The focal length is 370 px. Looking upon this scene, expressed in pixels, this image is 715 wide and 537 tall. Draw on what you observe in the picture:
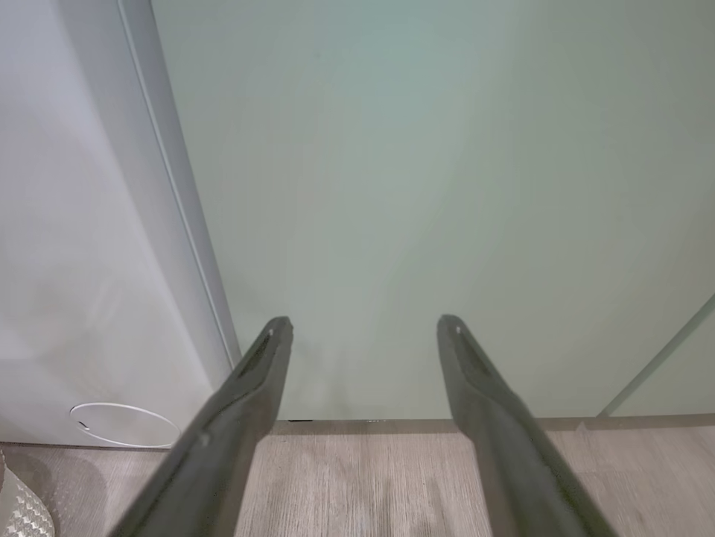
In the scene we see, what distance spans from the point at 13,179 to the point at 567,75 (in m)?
0.32

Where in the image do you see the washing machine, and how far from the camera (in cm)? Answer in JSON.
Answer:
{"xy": [71, 261], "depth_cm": 25.1}

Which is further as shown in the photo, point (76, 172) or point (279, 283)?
point (279, 283)

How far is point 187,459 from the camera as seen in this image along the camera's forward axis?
0.06m

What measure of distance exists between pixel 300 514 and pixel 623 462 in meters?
0.46

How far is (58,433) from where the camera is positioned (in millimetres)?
426

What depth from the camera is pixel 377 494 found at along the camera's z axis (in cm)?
43.7

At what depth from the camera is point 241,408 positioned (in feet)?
0.25

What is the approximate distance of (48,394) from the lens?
36.5 centimetres

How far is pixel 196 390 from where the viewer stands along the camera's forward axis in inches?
14.22

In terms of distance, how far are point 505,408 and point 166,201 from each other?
23.3 cm

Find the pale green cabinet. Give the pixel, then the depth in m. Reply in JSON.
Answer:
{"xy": [481, 186], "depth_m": 0.237}

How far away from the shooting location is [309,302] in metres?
0.30

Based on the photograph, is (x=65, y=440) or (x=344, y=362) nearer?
(x=344, y=362)

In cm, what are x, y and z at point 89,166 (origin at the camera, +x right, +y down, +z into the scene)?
(-15.0, -5.7, 20.8)

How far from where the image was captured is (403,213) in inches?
9.76

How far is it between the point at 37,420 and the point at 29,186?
1.119 ft

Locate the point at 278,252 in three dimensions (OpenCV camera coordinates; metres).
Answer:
(-0.057, -0.011, 0.266)
